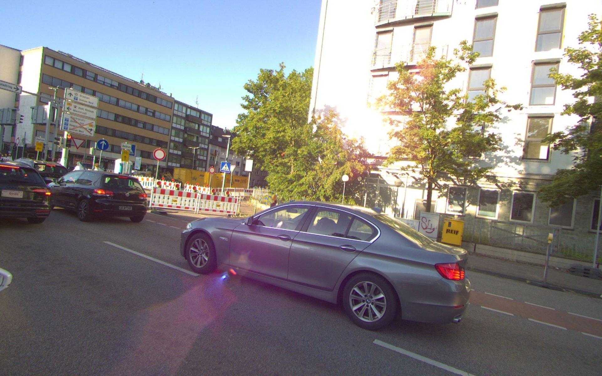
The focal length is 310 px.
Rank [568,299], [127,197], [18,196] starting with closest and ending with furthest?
[18,196]
[568,299]
[127,197]

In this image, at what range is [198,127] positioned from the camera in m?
75.3

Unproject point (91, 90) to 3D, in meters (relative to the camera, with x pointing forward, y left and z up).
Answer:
(53.71, 36.55, 17.79)

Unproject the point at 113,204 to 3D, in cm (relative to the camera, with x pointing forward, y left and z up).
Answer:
(899, 548, -23)

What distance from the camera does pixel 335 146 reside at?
1884cm

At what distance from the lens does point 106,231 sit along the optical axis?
8.06m

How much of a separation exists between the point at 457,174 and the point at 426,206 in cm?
222

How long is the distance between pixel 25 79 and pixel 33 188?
197ft

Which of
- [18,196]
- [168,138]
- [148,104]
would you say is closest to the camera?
[18,196]

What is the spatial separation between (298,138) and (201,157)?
63.0 metres

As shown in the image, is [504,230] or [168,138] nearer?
[504,230]

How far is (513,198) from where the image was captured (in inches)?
655

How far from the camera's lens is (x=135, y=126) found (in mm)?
61434

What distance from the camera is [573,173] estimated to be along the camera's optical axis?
43.4 feet

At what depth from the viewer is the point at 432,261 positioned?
3583 mm

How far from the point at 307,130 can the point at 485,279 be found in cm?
1220

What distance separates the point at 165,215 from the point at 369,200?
12.4 metres

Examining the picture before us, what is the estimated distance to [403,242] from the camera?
3871mm

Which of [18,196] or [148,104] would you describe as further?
[148,104]

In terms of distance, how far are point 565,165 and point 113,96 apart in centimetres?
6547

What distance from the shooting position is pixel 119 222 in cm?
972

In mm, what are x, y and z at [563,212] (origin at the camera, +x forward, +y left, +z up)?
(15640, -13182, -767)

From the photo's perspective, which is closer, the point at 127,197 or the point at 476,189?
the point at 127,197
